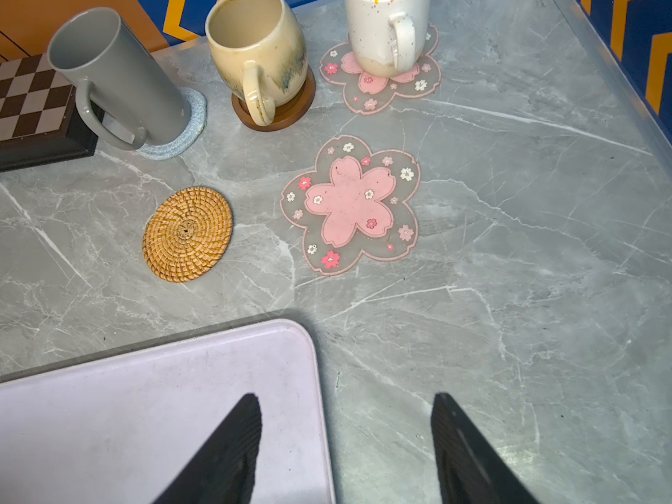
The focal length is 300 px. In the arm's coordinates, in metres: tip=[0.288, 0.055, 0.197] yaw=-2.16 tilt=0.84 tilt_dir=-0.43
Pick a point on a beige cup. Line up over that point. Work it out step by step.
Beige cup: at (257, 45)
Where the gripper would land: (383, 380)
Error right in the image ≈ -0.104 m
Error up in the image ≈ 0.278 m
Image right, in the arm's axes = (cos(yaw), sin(yaw)) = (cos(-2.16), sin(-2.16)) = (-0.556, -0.831)
Image up, in the arm's axes = (-sin(yaw), cos(yaw)) = (0.831, -0.556)
Move = error right · image right + error up · image up = -0.104 · (-0.556, -0.831) + 0.278 · (0.831, -0.556) = (0.289, -0.068) m
New position = tip + move = (0.288, 0.055) + (0.289, -0.068) = (0.577, -0.013) m
Distance to move = √(0.289² + (-0.068)²) = 0.297 m
Lined up already (within 0.02 m)? 0.297 ≥ 0.02, so no
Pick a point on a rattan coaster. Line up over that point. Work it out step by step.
Rattan coaster: at (187, 233)
Where the gripper would land: (383, 380)
Error right in the image ≈ -0.215 m
Error up in the image ≈ 0.139 m
Image right, in the arm's axes = (cos(yaw), sin(yaw)) = (cos(-2.16), sin(-2.16)) = (-0.556, -0.831)
Image up, in the arm's axes = (-sin(yaw), cos(yaw)) = (0.831, -0.556)
Move = error right · image right + error up · image up = -0.215 · (-0.556, -0.831) + 0.139 · (0.831, -0.556) = (0.235, 0.101) m
New position = tip + move = (0.288, 0.055) + (0.235, 0.101) = (0.523, 0.156) m
Distance to move = √(0.235² + 0.101²) = 0.256 m
Lined up already (within 0.02 m)? 0.256 ≥ 0.02, so no
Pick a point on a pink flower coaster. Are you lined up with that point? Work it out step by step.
Pink flower coaster: at (423, 85)
Where the gripper would land: (383, 380)
Error right in the image ≈ 0.058 m
Error up in the image ≈ 0.301 m
Image right, in the arm's axes = (cos(yaw), sin(yaw)) = (cos(-2.16), sin(-2.16)) = (-0.556, -0.831)
Image up, in the arm's axes = (-sin(yaw), cos(yaw)) = (0.831, -0.556)
Move = error right · image right + error up · image up = 0.058 · (-0.556, -0.831) + 0.301 · (0.831, -0.556) = (0.218, -0.216) m
New position = tip + move = (0.288, 0.055) + (0.218, -0.216) = (0.506, -0.161) m
Distance to move = √(0.218² + (-0.216)²) = 0.307 m
Lined up (within 0.02 m)? 0.307 ≥ 0.02, so no
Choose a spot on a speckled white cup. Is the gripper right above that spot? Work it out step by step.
Speckled white cup: at (384, 17)
Where the gripper would land: (383, 380)
Error right in the image ≈ 0.017 m
Error up in the image ≈ 0.305 m
Image right, in the arm's axes = (cos(yaw), sin(yaw)) = (cos(-2.16), sin(-2.16)) = (-0.556, -0.831)
Image up, in the arm's axes = (-sin(yaw), cos(yaw)) = (0.831, -0.556)
Move = error right · image right + error up · image up = 0.017 · (-0.556, -0.831) + 0.305 · (0.831, -0.556) = (0.244, -0.184) m
New position = tip + move = (0.288, 0.055) + (0.244, -0.184) = (0.532, -0.129) m
Distance to move = √(0.244² + (-0.184)²) = 0.306 m
Lined up (within 0.02 m)? 0.306 ≥ 0.02, so no
